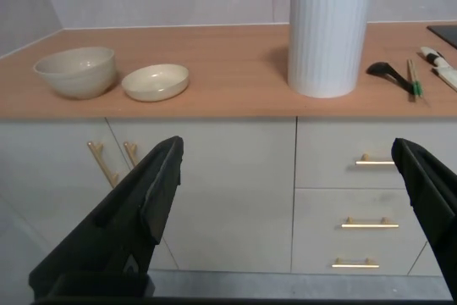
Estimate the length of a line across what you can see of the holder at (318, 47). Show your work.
True size ≈ 12.0 cm
Endpoints: (288, 47), (361, 49)
Size in pixels = √((361 − 288)² + (49 − 47)²) = 73 px
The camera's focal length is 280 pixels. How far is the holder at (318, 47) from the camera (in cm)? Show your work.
Distance from the camera = focal length × true size ÷ size in pixels = 280 × 12.0 ÷ 73 = 46.0 cm
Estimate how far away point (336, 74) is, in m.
0.458
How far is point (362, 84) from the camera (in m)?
0.519
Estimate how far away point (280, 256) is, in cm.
82.0
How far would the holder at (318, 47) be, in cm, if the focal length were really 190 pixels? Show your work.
Distance from the camera = focal length × true size ÷ size in pixels = 190 × 12.0 ÷ 73 = 31.2 cm
